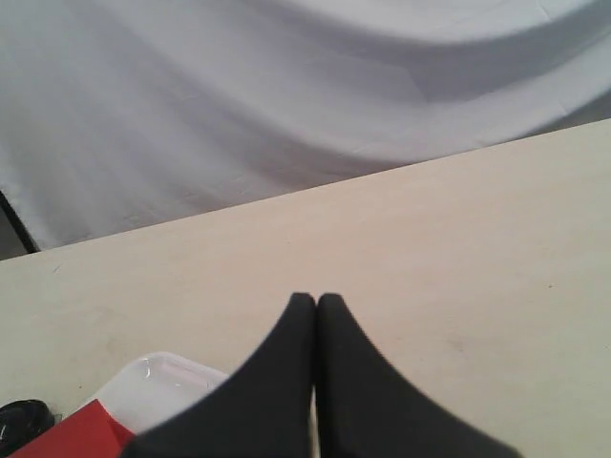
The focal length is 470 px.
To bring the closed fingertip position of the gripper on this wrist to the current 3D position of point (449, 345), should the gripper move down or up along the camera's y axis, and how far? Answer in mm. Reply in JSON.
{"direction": "down", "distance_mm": 72}

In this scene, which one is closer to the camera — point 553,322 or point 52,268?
point 553,322

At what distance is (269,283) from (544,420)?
0.918 ft

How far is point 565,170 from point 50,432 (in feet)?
1.916

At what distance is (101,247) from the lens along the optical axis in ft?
2.231

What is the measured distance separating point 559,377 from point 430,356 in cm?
8.7

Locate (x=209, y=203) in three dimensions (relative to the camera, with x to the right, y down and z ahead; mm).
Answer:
(-210, -15, 1042)

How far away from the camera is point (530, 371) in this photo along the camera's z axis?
331mm

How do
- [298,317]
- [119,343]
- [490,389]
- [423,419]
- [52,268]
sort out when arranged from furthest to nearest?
1. [52,268]
2. [119,343]
3. [490,389]
4. [298,317]
5. [423,419]

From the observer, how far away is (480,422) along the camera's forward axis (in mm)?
307

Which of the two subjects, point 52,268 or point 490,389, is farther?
point 52,268

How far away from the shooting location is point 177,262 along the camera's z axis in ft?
1.929

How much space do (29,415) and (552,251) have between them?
0.471 m

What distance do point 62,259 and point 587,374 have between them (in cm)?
64.6

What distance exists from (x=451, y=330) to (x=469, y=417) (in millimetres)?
81

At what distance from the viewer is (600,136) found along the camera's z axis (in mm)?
620

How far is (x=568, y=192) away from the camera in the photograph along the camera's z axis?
1.712 feet

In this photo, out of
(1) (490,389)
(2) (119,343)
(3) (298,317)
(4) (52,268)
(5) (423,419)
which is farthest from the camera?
(4) (52,268)

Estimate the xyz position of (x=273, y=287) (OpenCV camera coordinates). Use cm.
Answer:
(-3.2, 8.1, 49.1)

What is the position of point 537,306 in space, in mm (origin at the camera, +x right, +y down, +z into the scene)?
(188, 78, 383)

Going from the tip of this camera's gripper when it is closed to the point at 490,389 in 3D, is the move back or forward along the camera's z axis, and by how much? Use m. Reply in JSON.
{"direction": "forward", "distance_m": 0.206}

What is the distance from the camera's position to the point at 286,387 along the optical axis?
0.073 meters

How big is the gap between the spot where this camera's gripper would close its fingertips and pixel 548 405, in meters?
0.259

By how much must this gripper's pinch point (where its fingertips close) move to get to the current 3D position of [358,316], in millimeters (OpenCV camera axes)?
(47, 61, 302)

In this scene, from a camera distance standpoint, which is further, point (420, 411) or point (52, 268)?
point (52, 268)

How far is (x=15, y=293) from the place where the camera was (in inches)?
24.23

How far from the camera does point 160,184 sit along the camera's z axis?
3.307 feet
